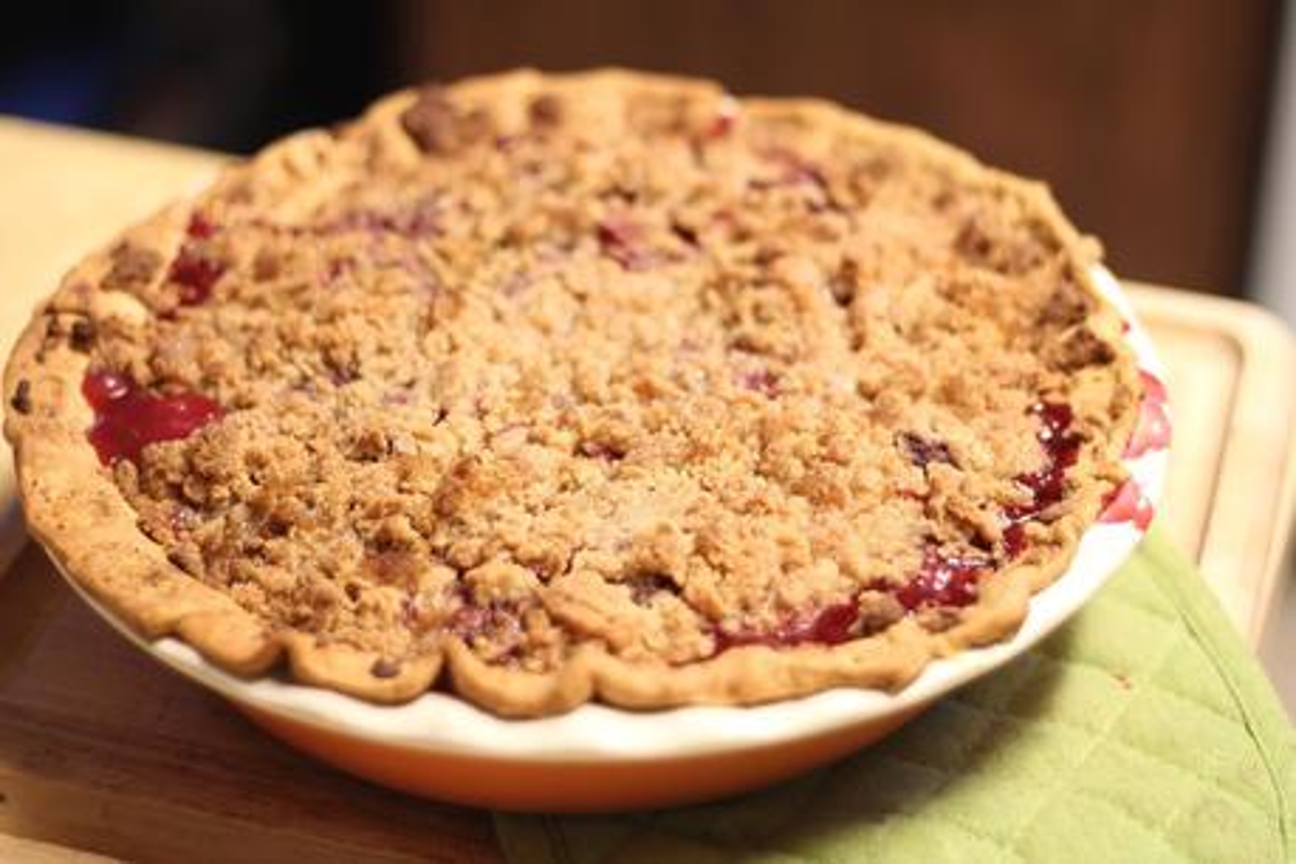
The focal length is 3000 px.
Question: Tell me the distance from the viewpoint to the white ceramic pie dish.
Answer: Maybe 66.9 centimeters.

